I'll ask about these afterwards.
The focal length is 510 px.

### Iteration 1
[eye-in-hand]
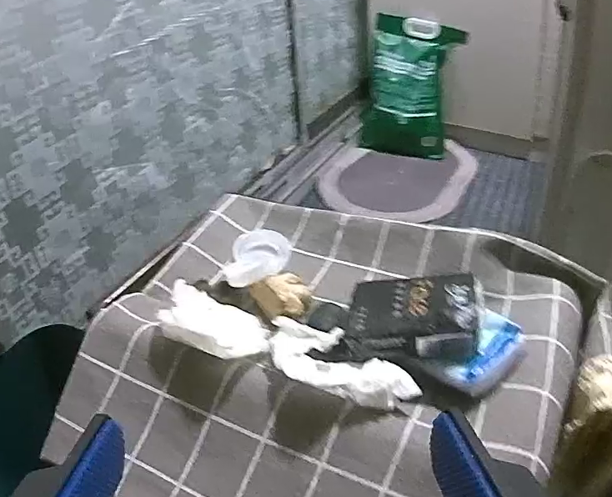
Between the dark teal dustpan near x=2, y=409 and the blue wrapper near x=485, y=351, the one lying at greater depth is the dark teal dustpan.
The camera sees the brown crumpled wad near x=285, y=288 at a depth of 0.318 m.
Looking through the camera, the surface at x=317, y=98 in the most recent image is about 1.387 m away.

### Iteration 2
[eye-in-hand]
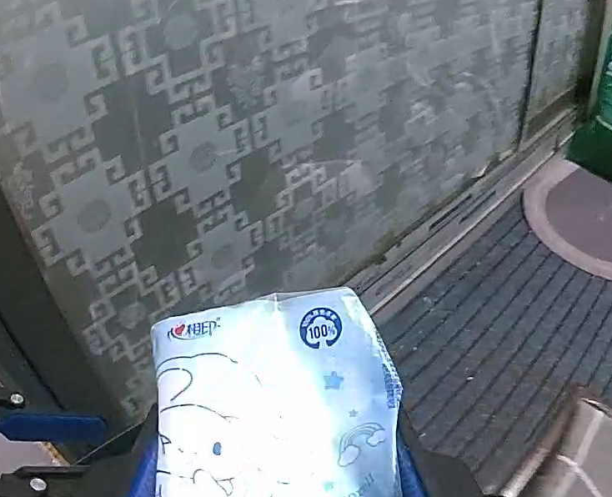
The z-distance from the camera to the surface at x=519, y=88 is 0.879 m.
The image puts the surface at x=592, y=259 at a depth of 0.934 m.
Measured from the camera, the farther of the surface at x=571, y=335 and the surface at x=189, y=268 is the surface at x=571, y=335.

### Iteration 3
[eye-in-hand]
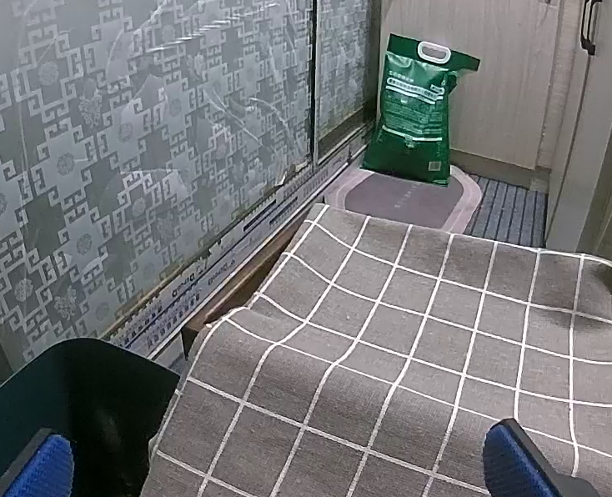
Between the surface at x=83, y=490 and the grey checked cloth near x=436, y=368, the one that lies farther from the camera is the surface at x=83, y=490.
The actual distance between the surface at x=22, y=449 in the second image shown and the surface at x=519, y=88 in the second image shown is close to 0.955 m.
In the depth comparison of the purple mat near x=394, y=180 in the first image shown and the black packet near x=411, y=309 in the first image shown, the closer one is the black packet.
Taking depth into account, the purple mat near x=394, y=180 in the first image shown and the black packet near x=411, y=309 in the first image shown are 1.164 m apart.
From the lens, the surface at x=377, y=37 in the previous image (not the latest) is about 0.535 m away.
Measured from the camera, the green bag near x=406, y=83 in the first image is 1.427 m away.
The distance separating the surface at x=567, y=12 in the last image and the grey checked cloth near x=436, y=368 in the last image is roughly 1.349 m.
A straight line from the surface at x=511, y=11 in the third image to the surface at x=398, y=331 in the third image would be 1.324 m long.
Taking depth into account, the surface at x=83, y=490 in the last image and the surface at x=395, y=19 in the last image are 1.441 m apart.
